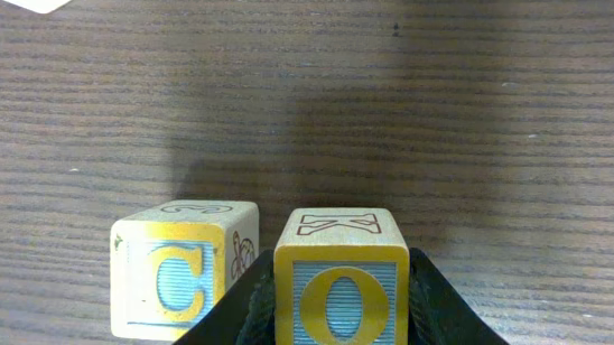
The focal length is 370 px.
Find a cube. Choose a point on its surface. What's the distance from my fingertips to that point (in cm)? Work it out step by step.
Where the fingertips would meet: at (330, 272), depth ≈ 9.5 cm
Cube: at (340, 251), depth ≈ 7.6 cm
Ahead = object depth − fingertip depth = 7.6 − 9.5 = -1.9 cm
Right of the fingertips ≈ 0.2 cm
Down from the fingertips ≈ -1.1 cm
Straight-line distance = √(ahead² + right² + down²) = √((-1.9)² + 0.2² + (-1.1)²) = 2.2 cm
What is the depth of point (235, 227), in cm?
9.6
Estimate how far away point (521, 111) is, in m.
0.112
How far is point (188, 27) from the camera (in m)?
0.119
